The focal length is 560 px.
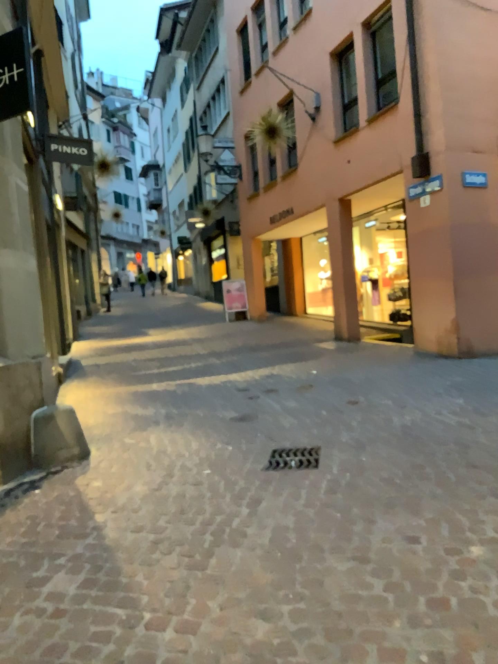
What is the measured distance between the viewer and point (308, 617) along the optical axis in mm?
2074

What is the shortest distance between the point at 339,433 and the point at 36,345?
2.49 m

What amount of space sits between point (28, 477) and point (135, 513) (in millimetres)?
1059

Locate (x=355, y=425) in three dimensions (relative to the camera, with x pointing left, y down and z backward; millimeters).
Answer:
(-888, 832, -4602)

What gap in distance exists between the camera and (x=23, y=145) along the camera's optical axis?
170 inches

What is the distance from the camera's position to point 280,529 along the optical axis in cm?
282

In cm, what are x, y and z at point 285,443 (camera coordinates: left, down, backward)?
(-29, 91, -427)

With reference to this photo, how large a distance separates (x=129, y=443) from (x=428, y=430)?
2.32m

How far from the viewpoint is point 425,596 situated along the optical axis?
2.13 m

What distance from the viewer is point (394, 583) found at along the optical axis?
2232mm

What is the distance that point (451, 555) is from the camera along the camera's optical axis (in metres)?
2.41

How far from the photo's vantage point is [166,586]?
2.38m

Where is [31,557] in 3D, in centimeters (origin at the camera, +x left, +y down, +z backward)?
(106, 114, -272)

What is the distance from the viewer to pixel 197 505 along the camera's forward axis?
3178 millimetres

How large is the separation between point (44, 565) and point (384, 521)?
1661 mm

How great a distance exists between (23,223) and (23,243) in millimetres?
168

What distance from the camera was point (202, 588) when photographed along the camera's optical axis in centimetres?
234
